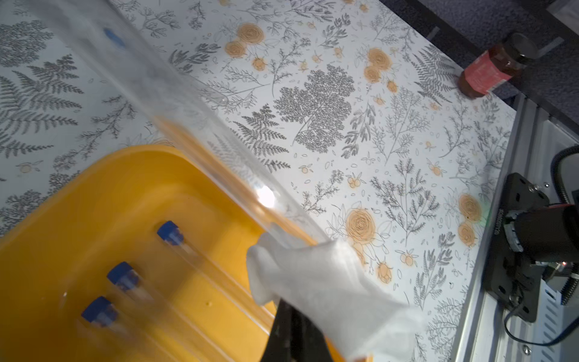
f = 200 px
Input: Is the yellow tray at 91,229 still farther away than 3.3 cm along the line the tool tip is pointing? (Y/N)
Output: Y
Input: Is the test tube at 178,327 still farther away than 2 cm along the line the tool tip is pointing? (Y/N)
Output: Y
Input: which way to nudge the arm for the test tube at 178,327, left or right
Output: The test tube at 178,327 is positioned to the gripper's left.
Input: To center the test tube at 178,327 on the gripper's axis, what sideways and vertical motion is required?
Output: The sideways and vertical offset from the gripper's axis to the test tube at 178,327 is 9.8 cm to the left and 9.6 cm down.
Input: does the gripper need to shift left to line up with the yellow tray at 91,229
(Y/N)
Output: Y
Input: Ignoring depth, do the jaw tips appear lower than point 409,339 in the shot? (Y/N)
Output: N.
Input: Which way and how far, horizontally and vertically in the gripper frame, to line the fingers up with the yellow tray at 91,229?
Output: To line the gripper up with the yellow tray at 91,229 in its own frame, it should move 16.4 cm to the left and 2.0 cm down.
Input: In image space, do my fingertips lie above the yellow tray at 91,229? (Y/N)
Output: N.
